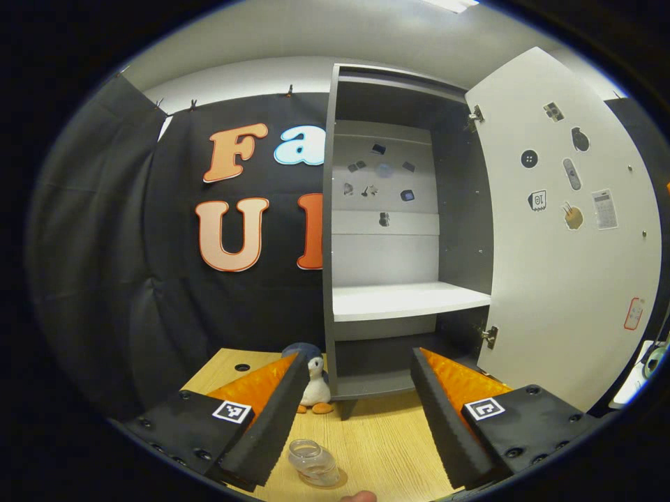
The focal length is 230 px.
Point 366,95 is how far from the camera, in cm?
46.2 centimeters
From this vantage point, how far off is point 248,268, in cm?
80.1 centimeters
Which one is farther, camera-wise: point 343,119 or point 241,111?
point 241,111
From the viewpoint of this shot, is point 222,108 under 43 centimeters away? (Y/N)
N
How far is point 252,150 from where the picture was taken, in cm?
82.6 centimeters
